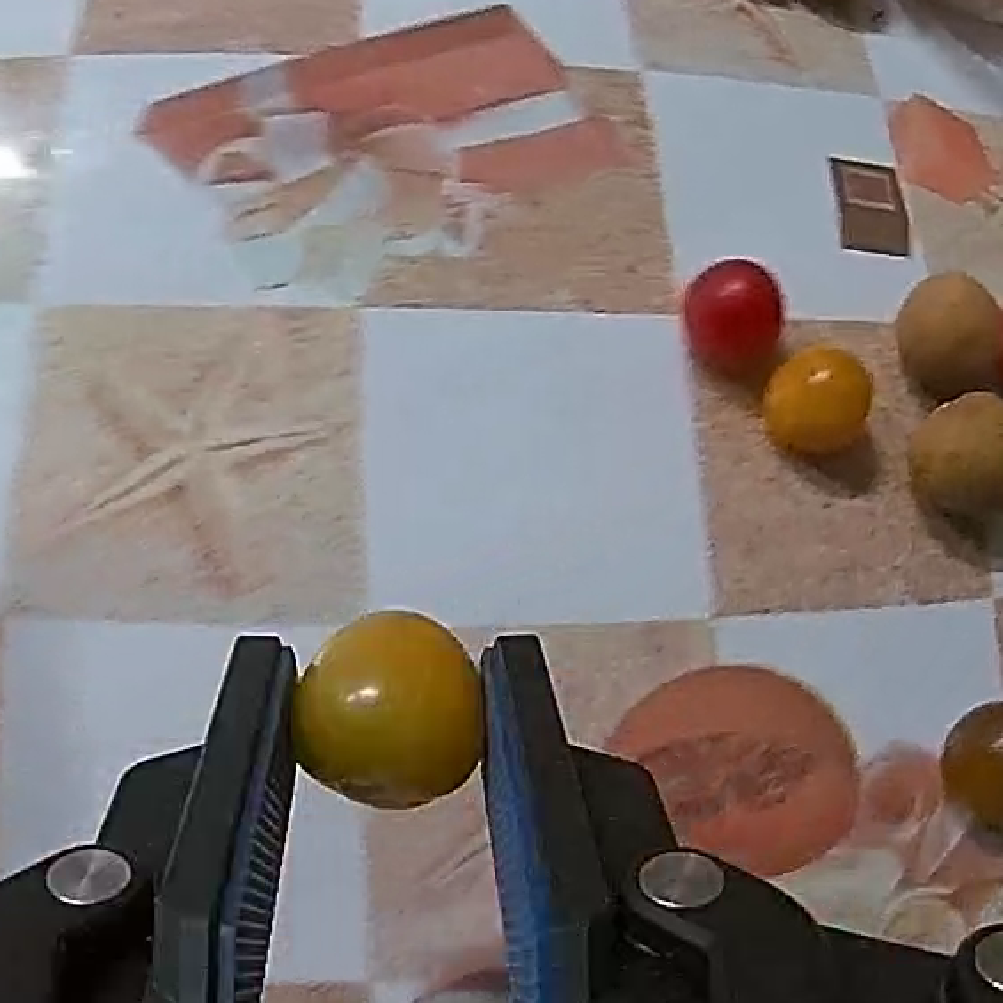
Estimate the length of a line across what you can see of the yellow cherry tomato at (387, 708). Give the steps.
Actual size ≈ 2.2 cm
Edge pixels: (387, 611), (387, 806)
Size in pixels = 806 − 611 = 195 px
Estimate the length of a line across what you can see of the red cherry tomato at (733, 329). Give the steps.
Actual size ≈ 2.3 cm
Edge pixels: (733, 260), (733, 373)
Size in pixels = 373 − 260 = 113 px
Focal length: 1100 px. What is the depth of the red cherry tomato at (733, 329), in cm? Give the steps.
Distance from the camera = focal length × actual size / size in pixels = 1100 × 2.3 / 113 = 22.4 cm
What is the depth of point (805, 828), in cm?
18.4
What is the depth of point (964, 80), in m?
0.259
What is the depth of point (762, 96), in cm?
24.9
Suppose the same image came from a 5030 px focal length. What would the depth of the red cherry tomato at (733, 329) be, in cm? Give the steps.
Distance from the camera = focal length × actual size / size in pixels = 5030 × 2.3 / 113 = 102.4 cm
